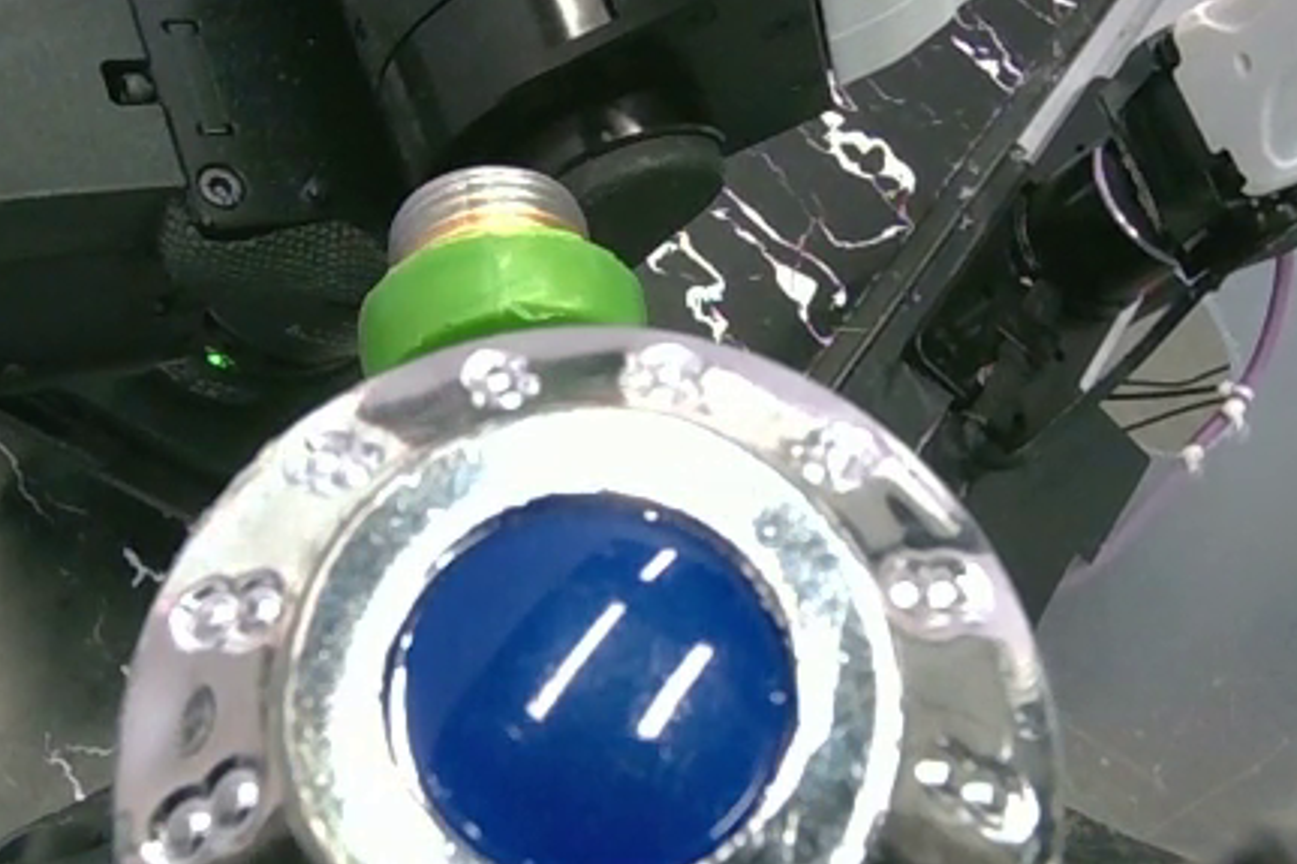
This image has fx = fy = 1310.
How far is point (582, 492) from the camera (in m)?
0.072
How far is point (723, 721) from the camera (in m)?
0.066
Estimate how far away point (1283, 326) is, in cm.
61.2
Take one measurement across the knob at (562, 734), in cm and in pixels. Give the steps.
True size ≈ 5.1 cm
Edge pixels: (121, 734), (1054, 734)
Size in pixels = 1054 - 121 = 933 px
